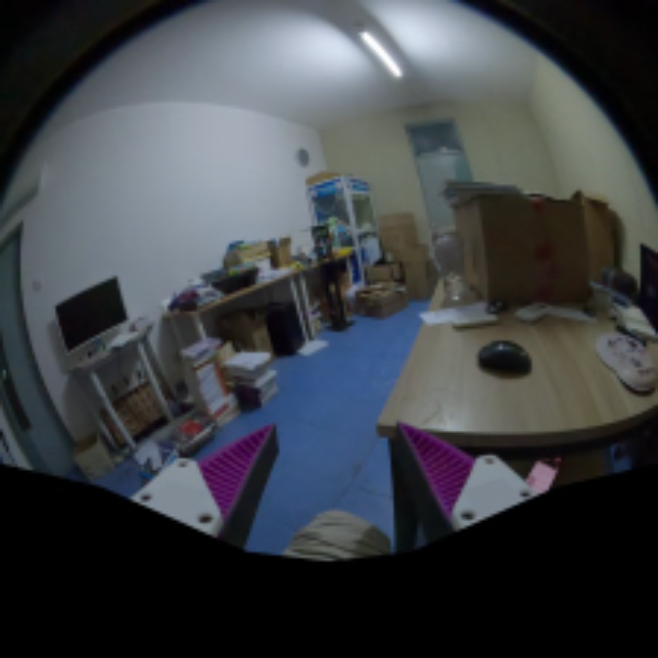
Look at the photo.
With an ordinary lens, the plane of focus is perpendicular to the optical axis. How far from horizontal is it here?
71°
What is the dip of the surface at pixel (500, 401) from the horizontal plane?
0°
